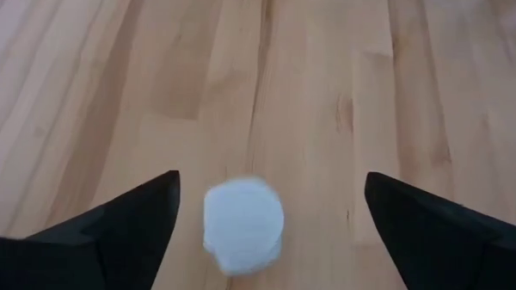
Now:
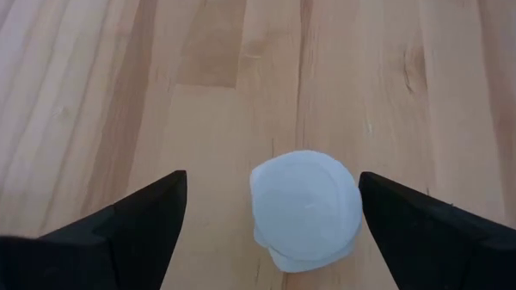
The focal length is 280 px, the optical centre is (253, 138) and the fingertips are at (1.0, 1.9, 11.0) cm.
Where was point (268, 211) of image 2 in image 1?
[217, 223]
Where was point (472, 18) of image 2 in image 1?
[389, 81]
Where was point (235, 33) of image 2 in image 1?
[201, 70]
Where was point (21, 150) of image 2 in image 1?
out of view
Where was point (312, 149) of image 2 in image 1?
[259, 174]
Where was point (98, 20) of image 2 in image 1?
[76, 47]
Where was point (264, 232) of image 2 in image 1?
[211, 242]
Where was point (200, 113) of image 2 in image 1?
[165, 138]
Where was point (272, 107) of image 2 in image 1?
[227, 138]
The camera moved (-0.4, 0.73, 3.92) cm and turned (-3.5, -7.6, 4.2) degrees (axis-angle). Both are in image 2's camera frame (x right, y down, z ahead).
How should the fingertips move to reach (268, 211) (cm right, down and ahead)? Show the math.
Same point in image 1: (217, 223)
Lens distortion: small
Corrected for the turn = (217, 223) rotated by (3.5, 7.6, -4.2) degrees = (260, 205)
Parallax in x = 260 - 268 = -8 px, too small to triangulate
Depth: about 9.8 cm
Right of the camera = (x - centre x) * depth / focal length = (268 - 253) * 9.8 / 280 = 0.5 cm
Down from the camera = (y - centre y) * depth / focal length = (211 - 138) * 9.8 / 280 = 2.6 cm
From the fingertips = (right, down, depth) - fingertips = (0.5, 2.6, 9.8) - (1.0, 1.9, 11.0) = (-0.5, 0.7, -1.2) cm
Would the fingertips close on that exact spot? yes
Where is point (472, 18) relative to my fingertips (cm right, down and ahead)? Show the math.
Same point in image 1: (389, 81)
Lens distortion: small
Corrected for the turn = (389, 81) rotated by (3.5, 7.6, -4.2) degrees = (435, 45)
Parallax in x = 435 - 472 = -37 px
Pixels from centre = 435 - 253 = 182 px
Depth = (focal length * move right - pixels from centre * move ahead) / parallax = (280 * (-0.4) - 182 * 3.92) / (-37) = (-112 - 713.44) / (-37) = -825.44 / (-37) = 22.3 cm
Right of the camera: about 17.7 cm
Down from the camera: about -9.7 cm
From the fingertips = (right, down, depth) - fingertips = (17.7, -9.7, 22.3) - (1.0, 1.9, 11.0) = (16.7, -11.6, 11.3) cm
Would the fingertips close on that exact spot? no
